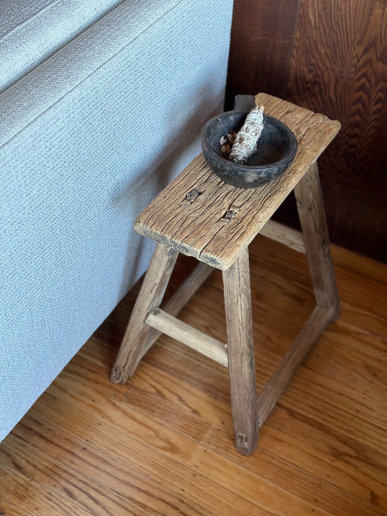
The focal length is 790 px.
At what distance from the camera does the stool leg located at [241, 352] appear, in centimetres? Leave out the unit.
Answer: 151
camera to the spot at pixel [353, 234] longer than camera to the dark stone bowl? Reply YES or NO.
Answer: YES.
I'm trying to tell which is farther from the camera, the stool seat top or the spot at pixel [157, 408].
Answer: spot at pixel [157, 408]
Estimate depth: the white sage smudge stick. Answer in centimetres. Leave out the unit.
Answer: 142
